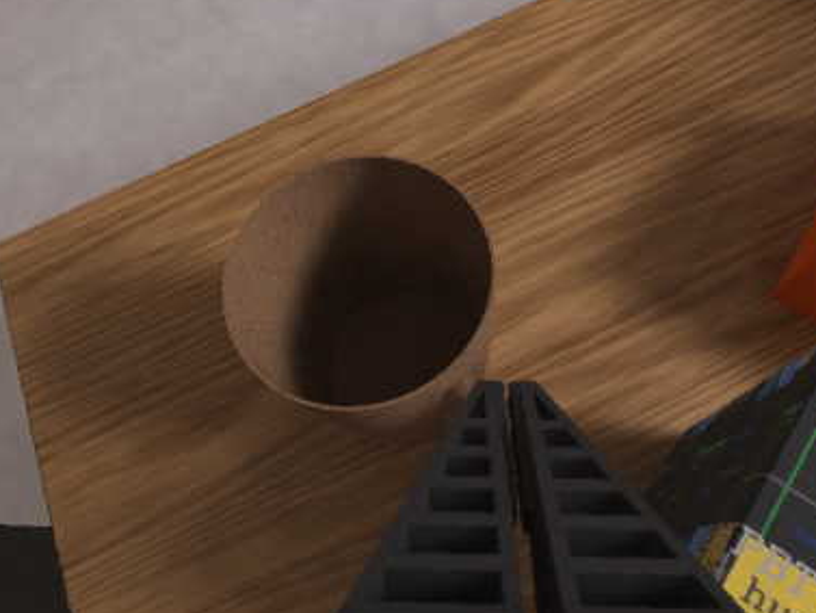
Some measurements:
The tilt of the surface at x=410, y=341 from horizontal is 0 degrees.
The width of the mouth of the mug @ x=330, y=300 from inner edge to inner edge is 3in.
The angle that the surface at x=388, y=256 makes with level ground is 86 degrees.
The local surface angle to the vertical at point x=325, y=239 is 3 degrees.
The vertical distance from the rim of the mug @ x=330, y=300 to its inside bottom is 4in.
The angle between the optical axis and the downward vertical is 21 degrees.
